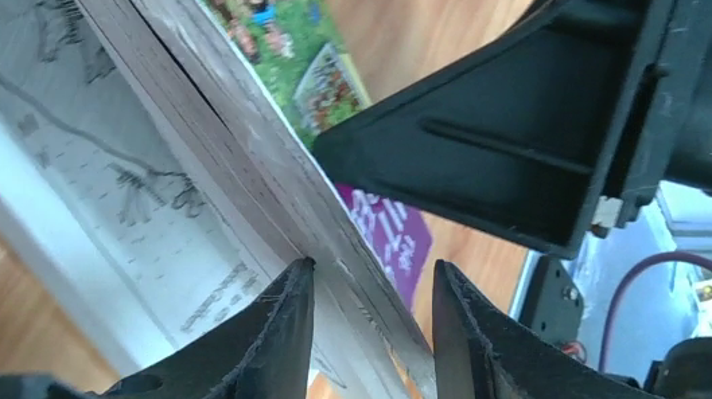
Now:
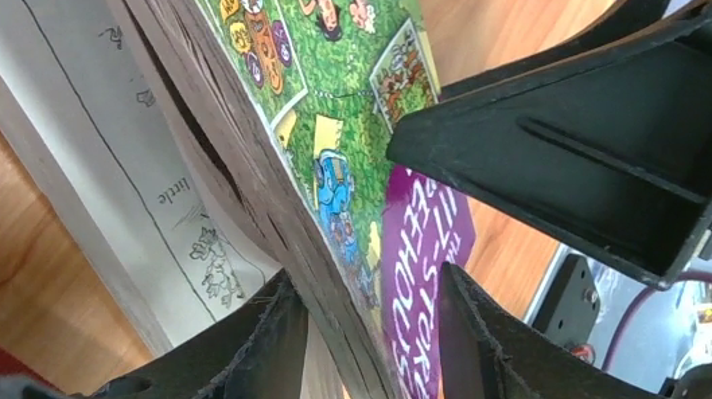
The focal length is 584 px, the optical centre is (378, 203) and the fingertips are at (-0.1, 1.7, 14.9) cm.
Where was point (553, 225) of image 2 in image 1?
[465, 214]
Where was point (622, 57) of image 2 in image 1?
[500, 51]
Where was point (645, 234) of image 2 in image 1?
[547, 210]
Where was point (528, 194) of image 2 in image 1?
[439, 189]
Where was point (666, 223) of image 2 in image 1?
[565, 197]
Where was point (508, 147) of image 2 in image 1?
[414, 148]
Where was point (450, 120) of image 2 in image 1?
[359, 131]
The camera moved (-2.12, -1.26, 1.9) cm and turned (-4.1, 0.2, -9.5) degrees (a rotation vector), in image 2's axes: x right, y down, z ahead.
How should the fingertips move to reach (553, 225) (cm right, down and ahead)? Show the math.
Match in image 1: (465, 214)
Lens distortion: small
Without the rotation = (465, 214) rotated by (4.1, -0.2, 9.5) degrees = (463, 186)
Shift in x = 463 - 553 = -90 px
Pixels from centre = 463 - 378 = 85 px
Depth = (focal length * move right - pixels from centre * move ahead) / shift = (584 * (-2.12) - 85 * 1.9) / (-90) = (-1238.08 - 161.5) / (-90) = -1399.58 / (-90) = 15.6 cm
Right of the camera = (x - centre x) * depth / focal length = (553 - 378) * 15.6 / 584 = 4.7 cm
Down from the camera = (y - centre y) * depth / focal length = (225 - 203) * 15.6 / 584 = 0.6 cm
From the fingertips = (right, down, depth) - fingertips = (4.7, 0.6, 15.6) - (-0.1, 1.7, 14.9) = (4.8, -1.1, 0.7) cm
Between the fingers? maybe
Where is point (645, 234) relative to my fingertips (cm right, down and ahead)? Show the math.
Match in image 1: (547, 210)
Lens distortion: small
Without the rotation = (547, 210) rotated by (4.1, -0.2, 9.5) degrees = (545, 196)
Shift in x = 545 - 645 = -100 px
Pixels from centre = 545 - 378 = 167 px
Depth = (focal length * move right - pixels from centre * move ahead) / shift = (584 * (-2.12) - 167 * 1.9) / (-100) = (-1238.08 - 317.3) / (-100) = -1555.38 / (-100) = 15.6 cm
Right of the camera = (x - centre x) * depth / focal length = (645 - 378) * 15.6 / 584 = 7.1 cm
Down from the camera = (y - centre y) * depth / focal length = (234 - 203) * 15.6 / 584 = 0.8 cm
From the fingertips = (right, down, depth) - fingertips = (7.1, 0.8, 15.6) - (-0.1, 1.7, 14.9) = (7.2, -0.9, 0.7) cm
Between the fingers? no
